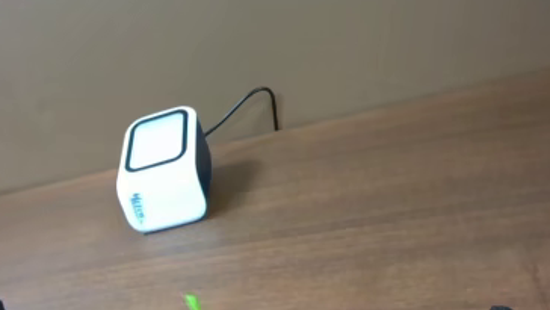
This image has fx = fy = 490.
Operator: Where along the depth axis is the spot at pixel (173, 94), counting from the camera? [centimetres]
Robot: About 64.5 cm.
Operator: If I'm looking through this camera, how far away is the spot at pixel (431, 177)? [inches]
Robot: About 17.8 in.
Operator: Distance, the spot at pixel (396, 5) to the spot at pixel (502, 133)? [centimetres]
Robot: About 18.8 cm.
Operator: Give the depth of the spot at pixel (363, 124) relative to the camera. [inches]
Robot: About 23.0 in.
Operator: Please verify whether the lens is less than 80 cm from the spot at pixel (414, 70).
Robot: Yes.
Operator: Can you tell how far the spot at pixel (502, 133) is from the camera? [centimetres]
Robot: About 48.0 cm.
